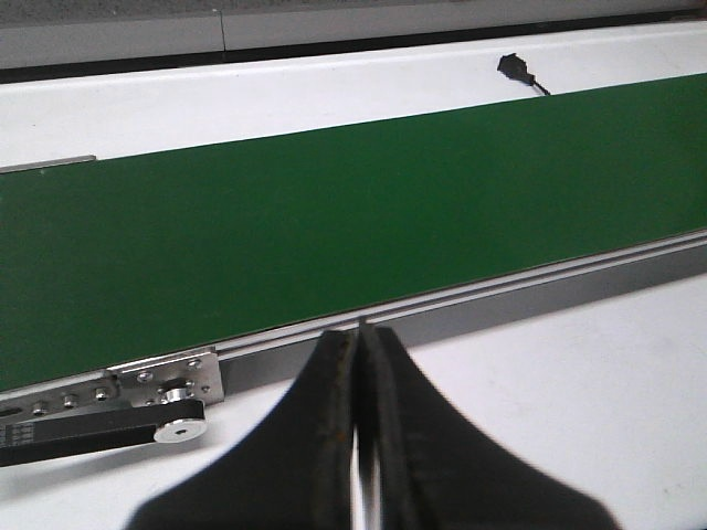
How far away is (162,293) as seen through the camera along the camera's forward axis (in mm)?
303

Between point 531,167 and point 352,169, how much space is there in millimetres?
129

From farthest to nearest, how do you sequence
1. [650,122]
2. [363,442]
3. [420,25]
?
[420,25], [650,122], [363,442]

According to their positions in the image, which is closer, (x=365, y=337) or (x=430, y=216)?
(x=365, y=337)

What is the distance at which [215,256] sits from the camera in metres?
0.32

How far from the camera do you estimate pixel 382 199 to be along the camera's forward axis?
359mm

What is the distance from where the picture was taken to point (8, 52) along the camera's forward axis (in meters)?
0.48

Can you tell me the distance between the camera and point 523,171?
1.265 ft

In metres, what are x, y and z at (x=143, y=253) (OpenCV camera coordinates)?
(-0.123, 0.007, 0.317)

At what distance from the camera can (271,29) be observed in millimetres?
533

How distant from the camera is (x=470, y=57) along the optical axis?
58.3 cm

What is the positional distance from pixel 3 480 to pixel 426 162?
320 mm

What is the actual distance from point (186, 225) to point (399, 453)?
28.4cm

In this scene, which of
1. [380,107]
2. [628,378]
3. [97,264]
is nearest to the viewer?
[97,264]

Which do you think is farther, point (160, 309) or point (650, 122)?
point (650, 122)

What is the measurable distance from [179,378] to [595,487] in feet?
0.83

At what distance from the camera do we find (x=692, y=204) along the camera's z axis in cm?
38.0

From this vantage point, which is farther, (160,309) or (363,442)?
(160,309)

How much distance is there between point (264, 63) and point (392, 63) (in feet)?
0.43

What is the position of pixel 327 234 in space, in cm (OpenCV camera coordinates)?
(-1.7, -0.4, 33.7)

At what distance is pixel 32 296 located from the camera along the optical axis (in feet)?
0.96

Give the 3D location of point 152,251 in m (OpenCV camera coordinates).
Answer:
(-0.118, 0.006, 0.319)

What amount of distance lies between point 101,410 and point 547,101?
14.97 inches
